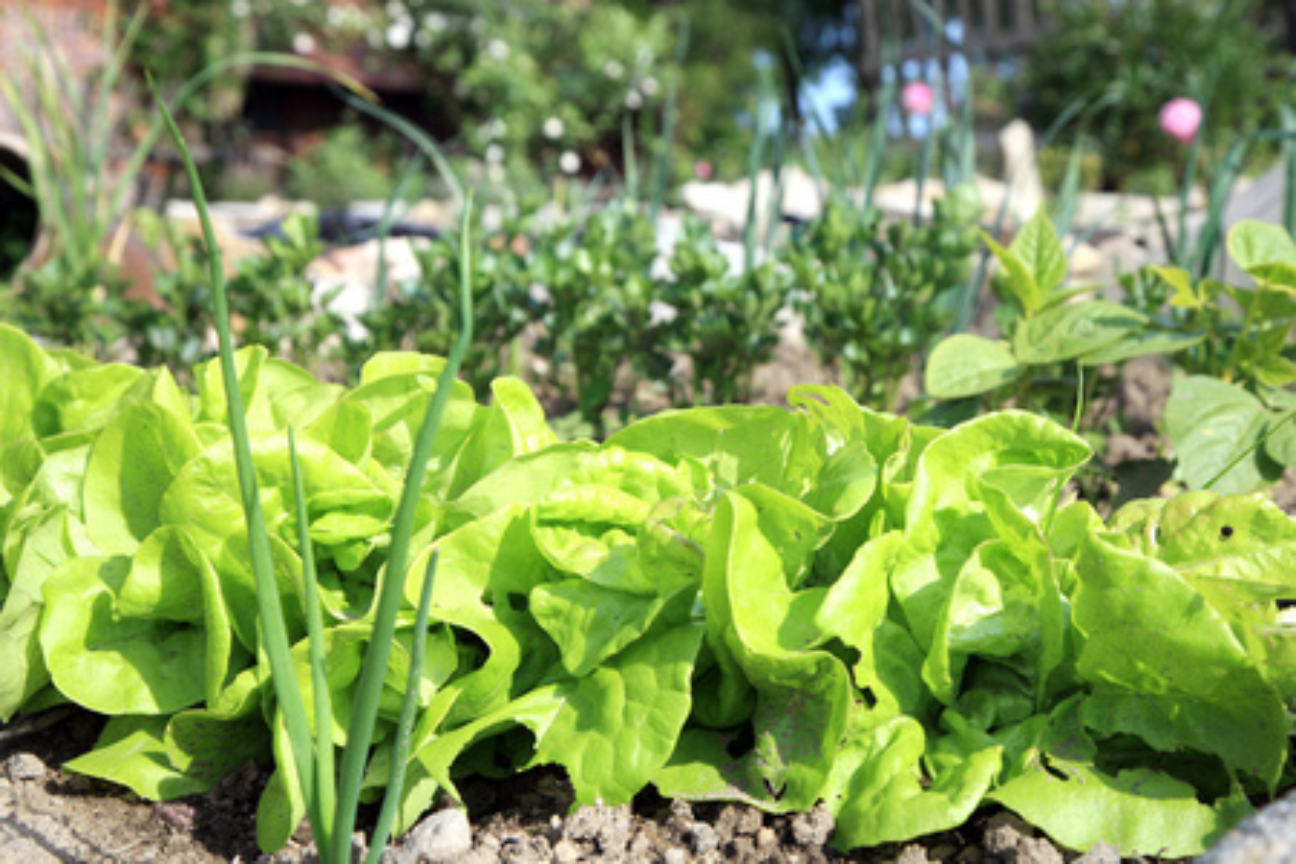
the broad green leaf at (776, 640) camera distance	80 cm
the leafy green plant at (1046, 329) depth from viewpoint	106 cm
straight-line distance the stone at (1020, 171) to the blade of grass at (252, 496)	264 cm
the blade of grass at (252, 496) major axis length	31 cm
